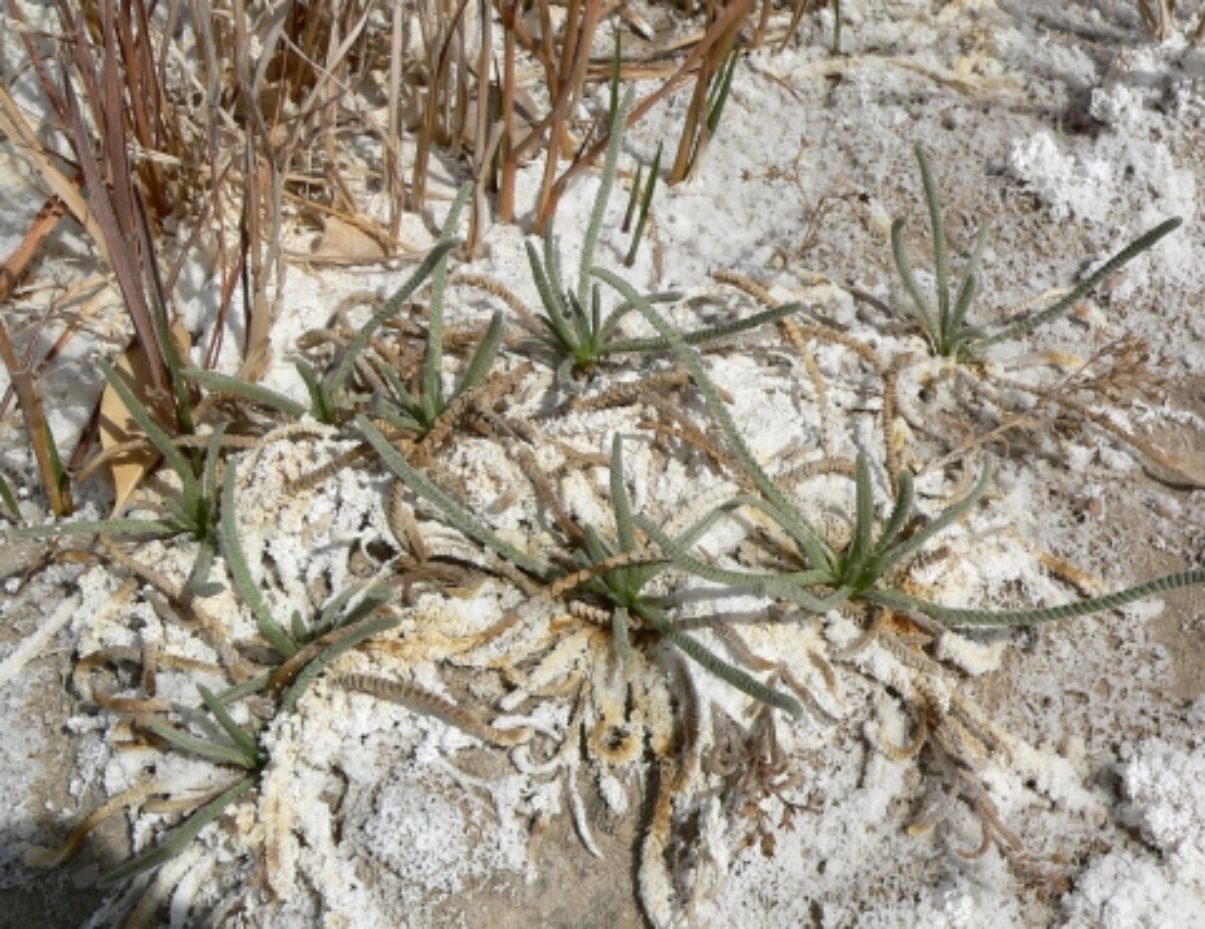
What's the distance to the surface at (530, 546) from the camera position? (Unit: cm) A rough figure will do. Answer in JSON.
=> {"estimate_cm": 54}
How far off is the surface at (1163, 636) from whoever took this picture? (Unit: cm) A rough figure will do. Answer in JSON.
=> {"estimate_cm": 53}
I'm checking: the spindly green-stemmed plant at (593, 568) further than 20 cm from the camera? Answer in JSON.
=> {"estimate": true}
